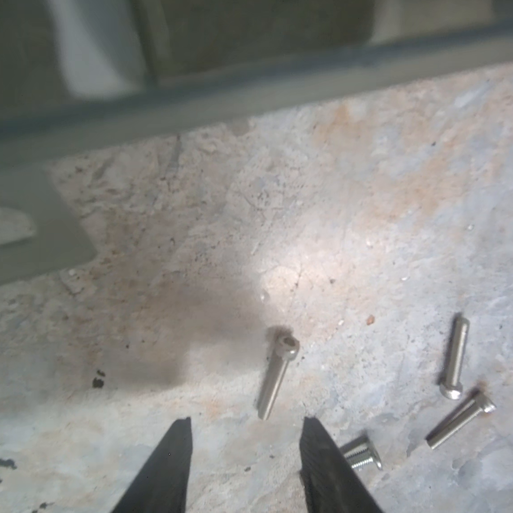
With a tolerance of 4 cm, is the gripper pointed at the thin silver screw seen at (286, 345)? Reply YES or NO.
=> YES
